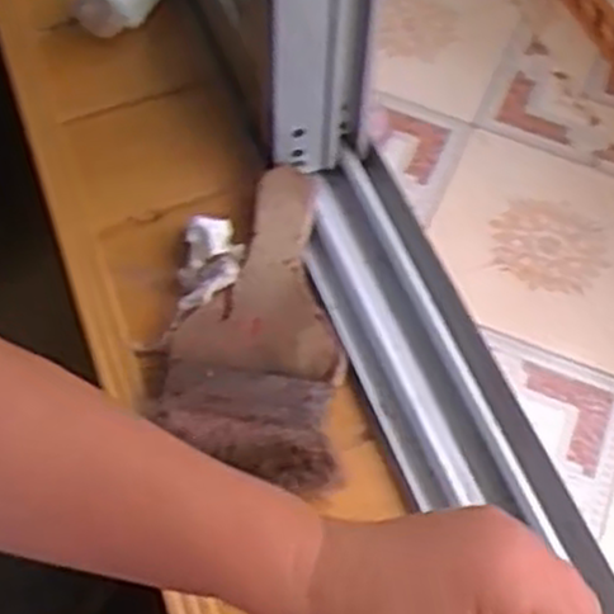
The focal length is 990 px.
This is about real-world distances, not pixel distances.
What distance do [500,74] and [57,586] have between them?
129.1 centimetres

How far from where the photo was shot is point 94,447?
379 mm

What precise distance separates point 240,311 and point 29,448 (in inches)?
7.05

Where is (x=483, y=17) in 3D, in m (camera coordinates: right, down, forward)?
(0.365, -0.599, 1.981)

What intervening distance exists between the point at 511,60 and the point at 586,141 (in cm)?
24.5

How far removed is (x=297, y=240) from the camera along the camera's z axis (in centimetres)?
56.6

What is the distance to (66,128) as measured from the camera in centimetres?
64.7

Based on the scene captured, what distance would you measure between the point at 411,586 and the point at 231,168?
323 mm

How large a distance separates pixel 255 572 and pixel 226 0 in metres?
0.391

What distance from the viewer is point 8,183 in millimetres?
1578

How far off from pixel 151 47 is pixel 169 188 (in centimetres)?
13.1

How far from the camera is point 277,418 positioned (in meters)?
0.508

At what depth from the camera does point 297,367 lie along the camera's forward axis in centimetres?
52.2

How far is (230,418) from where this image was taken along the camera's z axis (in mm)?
507

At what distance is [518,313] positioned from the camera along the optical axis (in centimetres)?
160.4

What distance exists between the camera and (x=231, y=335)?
21.10 inches

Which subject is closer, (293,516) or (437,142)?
(293,516)

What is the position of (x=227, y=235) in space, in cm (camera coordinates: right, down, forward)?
(-4.5, -4.2, 56.9)

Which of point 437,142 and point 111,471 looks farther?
point 437,142

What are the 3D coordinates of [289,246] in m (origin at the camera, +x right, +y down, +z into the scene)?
(-0.009, -0.035, 0.564)
